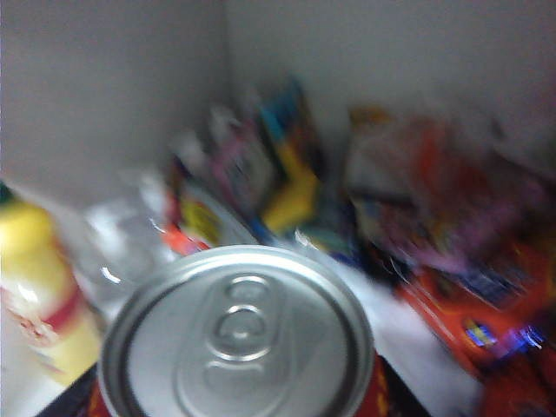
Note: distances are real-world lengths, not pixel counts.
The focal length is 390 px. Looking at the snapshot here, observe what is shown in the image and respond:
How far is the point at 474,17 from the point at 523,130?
18.6 cm

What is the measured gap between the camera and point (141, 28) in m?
0.466

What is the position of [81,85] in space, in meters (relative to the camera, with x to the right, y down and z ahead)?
(-0.201, -0.121, 0.395)

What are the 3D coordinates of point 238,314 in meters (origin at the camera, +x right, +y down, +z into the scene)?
(-0.010, 0.023, 0.086)

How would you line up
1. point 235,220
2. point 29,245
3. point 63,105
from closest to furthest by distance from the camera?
point 29,245 < point 63,105 < point 235,220

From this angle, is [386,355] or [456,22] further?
[456,22]

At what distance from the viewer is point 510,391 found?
0.323 meters

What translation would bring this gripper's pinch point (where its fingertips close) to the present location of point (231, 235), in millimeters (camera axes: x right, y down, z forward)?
(-54, -2, 387)

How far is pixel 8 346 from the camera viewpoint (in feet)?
1.177

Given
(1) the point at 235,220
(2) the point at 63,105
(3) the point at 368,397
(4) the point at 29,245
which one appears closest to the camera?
(3) the point at 368,397

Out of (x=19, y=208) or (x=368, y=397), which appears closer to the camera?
(x=368, y=397)

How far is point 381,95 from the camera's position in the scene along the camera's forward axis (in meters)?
0.642

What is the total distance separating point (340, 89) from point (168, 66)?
0.279 meters

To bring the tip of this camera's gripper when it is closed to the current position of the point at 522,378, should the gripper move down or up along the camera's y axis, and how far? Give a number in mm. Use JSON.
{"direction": "down", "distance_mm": 103}

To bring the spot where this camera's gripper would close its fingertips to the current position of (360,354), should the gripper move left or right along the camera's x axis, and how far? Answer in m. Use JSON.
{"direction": "right", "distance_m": 0.024}

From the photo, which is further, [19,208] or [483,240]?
[483,240]

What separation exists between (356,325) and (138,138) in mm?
466

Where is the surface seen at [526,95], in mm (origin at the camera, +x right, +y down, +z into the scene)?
(355, -164, 579)

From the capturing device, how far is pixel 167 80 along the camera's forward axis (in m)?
0.532

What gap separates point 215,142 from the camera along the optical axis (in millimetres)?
573

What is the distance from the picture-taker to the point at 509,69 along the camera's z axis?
1.863ft

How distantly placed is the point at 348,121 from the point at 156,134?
12.87 inches

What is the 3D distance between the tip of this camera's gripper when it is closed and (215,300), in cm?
1.9

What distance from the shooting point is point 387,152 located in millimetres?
579

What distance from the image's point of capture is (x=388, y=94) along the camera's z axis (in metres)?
0.638

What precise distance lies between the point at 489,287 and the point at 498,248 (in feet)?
0.151

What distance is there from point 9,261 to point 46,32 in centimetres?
20.1
